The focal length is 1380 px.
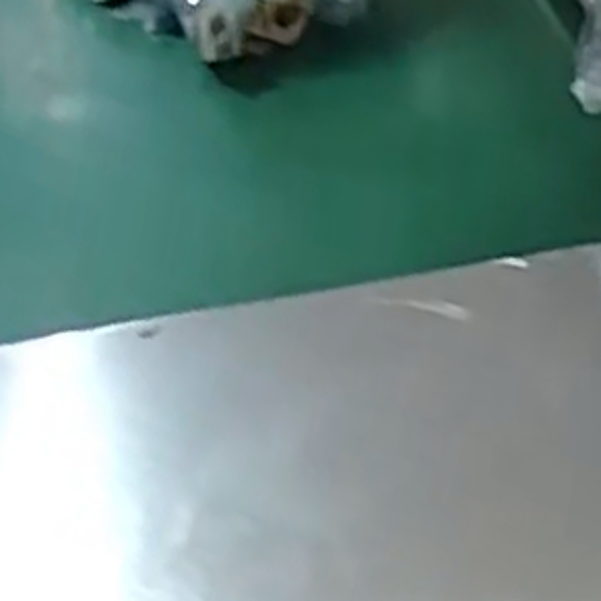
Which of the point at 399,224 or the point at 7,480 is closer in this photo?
the point at 7,480

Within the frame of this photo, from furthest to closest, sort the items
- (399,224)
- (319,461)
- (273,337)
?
(399,224), (273,337), (319,461)

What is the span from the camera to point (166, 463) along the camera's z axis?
2.002 ft

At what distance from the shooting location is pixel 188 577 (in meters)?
0.546

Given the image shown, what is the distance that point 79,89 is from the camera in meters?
1.040

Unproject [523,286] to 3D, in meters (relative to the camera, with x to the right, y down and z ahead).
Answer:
(0.112, -0.007, 0.686)

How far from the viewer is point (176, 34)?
1024 millimetres

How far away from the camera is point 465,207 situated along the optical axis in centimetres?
85.8

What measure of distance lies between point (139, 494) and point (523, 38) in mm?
574

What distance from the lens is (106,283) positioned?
0.998m

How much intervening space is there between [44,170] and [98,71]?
0.086 meters

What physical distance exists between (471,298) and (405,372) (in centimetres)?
6.0

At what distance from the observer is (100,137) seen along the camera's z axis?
3.312 feet

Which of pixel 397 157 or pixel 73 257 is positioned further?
pixel 73 257

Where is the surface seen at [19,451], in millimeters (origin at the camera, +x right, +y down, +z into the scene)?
(-128, 69, 639)

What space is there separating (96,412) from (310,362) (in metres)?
0.103

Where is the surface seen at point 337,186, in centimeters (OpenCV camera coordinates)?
(2.5, -7.4, 90.3)

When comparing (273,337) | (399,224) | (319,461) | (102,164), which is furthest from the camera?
(102,164)

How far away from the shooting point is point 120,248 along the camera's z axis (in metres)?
0.996

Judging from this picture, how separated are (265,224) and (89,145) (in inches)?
6.31

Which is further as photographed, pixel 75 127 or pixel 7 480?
pixel 75 127

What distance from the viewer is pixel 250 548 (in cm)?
56.0

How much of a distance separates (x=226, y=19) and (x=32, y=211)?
8.01 inches
